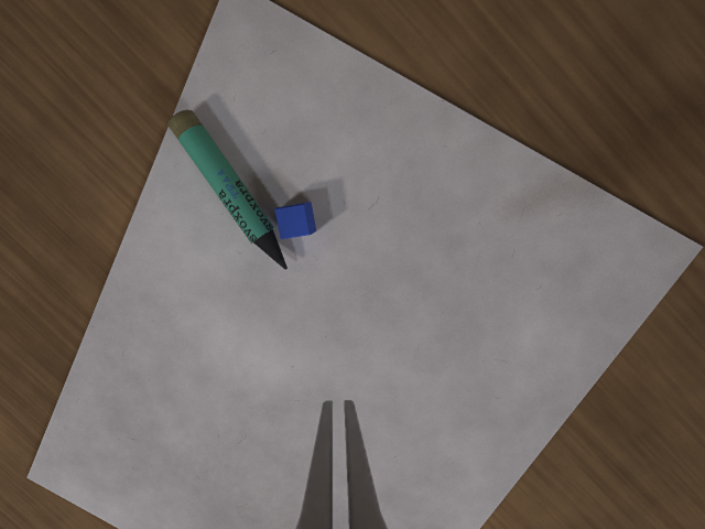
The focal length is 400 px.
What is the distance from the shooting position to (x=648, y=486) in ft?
0.910

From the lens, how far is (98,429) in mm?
313

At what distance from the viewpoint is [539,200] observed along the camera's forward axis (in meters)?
0.244

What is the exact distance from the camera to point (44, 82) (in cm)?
26.4

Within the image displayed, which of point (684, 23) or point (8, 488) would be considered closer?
point (684, 23)

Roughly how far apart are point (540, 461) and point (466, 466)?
0.051 metres

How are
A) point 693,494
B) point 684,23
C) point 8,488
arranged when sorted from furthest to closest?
point 8,488
point 693,494
point 684,23

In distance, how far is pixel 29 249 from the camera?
29.1cm

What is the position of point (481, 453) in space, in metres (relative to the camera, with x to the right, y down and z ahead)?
(0.091, 0.133, 0.283)

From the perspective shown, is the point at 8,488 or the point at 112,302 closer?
the point at 112,302

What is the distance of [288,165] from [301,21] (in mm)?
84

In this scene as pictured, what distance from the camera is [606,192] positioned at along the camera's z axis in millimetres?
239

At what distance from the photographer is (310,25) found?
23.8cm

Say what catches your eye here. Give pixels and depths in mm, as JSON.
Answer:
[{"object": "marker", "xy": [226, 183], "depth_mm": 245}, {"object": "block", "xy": [295, 220], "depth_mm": 243}]

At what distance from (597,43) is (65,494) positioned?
0.498m

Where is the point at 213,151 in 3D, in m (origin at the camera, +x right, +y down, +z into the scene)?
(-0.085, -0.069, 0.245)

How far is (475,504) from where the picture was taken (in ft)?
0.956

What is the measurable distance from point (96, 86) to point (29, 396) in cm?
24.3
